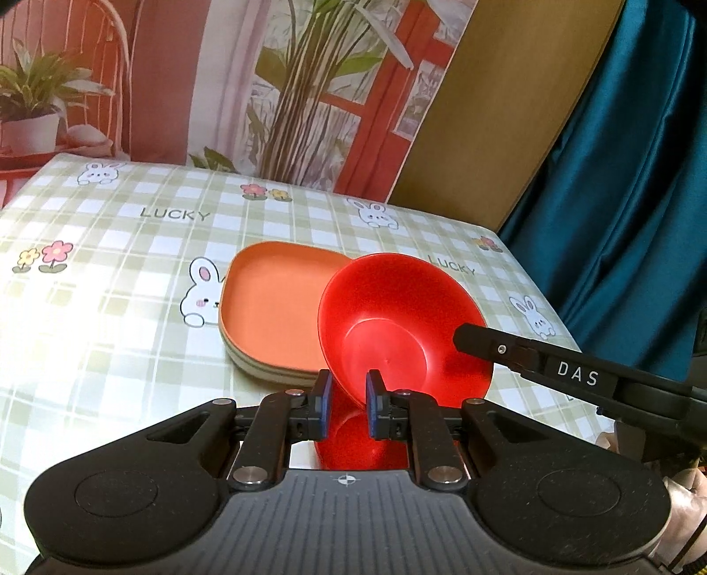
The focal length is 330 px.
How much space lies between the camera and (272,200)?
0.45m

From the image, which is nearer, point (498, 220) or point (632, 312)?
point (632, 312)

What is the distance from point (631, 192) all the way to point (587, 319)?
0.27 meters

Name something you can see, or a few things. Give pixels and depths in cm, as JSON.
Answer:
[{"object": "checked table", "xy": [111, 274], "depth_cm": 25.7}]

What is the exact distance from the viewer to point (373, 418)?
104 mm

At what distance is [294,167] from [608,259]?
0.60m

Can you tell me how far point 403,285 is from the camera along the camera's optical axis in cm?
21.2

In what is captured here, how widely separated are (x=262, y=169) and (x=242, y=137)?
0.07 metres

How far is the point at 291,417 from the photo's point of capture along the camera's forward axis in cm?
9.6

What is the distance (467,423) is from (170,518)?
0.08 m

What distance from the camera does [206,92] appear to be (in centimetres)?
39.0

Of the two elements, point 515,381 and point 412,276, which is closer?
point 412,276

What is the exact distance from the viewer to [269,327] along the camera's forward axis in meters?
0.28

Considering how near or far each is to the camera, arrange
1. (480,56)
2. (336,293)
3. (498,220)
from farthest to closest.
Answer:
(498,220) > (480,56) > (336,293)

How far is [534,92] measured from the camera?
468 millimetres

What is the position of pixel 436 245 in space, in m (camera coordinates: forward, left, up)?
(0.516, -0.130, 0.087)

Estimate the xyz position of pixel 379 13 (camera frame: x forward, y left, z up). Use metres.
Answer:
(0.350, -0.038, 0.417)

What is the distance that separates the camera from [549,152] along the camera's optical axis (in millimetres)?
578
